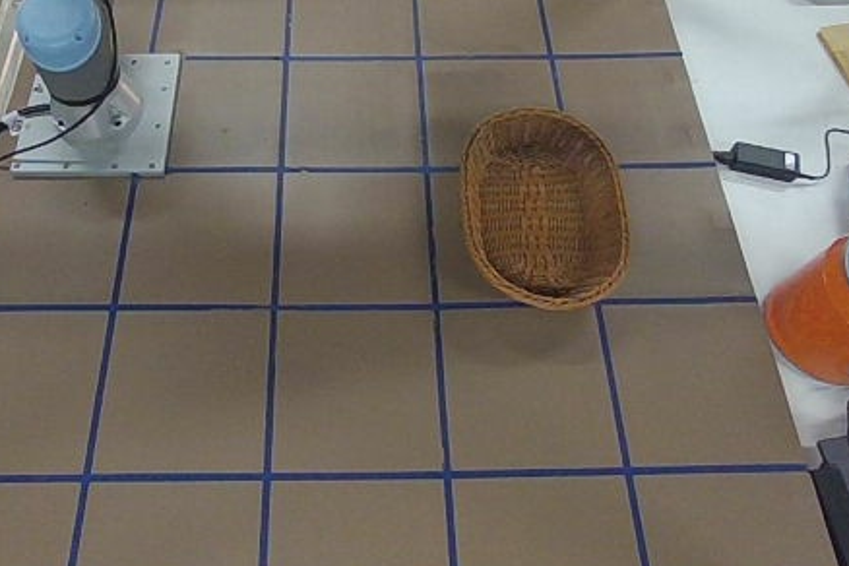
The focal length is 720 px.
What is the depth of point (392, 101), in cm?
125.5
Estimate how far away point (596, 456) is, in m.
0.95
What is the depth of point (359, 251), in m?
1.11
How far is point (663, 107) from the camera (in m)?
1.24
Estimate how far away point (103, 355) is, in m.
1.03
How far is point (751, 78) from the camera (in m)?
1.37
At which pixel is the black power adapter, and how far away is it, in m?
(762, 161), 1.254 m
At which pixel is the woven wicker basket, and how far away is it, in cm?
(545, 202), 112.9 cm
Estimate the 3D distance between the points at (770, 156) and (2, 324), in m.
1.30
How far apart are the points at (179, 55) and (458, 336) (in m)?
0.71
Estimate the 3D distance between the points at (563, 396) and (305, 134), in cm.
58.2
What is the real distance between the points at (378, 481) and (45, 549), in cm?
43.2
